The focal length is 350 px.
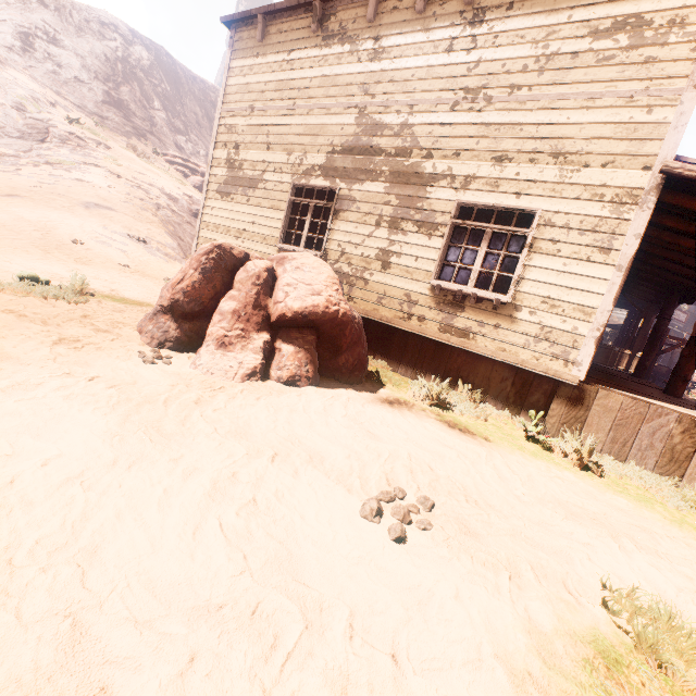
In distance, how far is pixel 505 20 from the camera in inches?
226

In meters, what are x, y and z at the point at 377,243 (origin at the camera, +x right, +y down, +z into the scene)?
(0.60, -2.12, 7.03)

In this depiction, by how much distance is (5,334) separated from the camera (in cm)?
377

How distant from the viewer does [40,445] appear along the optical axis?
220cm

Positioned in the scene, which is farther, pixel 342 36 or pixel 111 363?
pixel 342 36

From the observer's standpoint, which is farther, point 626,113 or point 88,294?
point 88,294

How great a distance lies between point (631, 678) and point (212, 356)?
172 inches

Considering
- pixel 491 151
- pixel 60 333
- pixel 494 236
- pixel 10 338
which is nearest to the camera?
pixel 10 338

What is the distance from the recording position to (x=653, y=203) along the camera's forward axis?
15.7ft

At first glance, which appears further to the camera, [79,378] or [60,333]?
[60,333]

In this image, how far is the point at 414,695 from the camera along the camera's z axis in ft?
4.56

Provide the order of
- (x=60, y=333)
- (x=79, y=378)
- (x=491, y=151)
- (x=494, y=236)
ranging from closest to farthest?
(x=79, y=378), (x=60, y=333), (x=491, y=151), (x=494, y=236)

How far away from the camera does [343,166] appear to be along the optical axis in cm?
743

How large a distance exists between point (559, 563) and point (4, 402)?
4.21 metres

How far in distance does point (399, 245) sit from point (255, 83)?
6092 mm

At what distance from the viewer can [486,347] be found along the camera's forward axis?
5871 mm

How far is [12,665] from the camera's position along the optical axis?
1.16 m

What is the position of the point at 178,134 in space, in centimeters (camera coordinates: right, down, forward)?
(-2045, -2585, 4209)

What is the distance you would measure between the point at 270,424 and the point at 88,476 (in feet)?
4.89

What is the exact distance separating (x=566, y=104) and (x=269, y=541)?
6943mm

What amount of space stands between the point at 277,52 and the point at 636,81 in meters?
7.51

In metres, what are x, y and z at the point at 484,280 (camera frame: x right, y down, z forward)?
(6.02, -3.00, 15.35)

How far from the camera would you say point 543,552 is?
99.3 inches
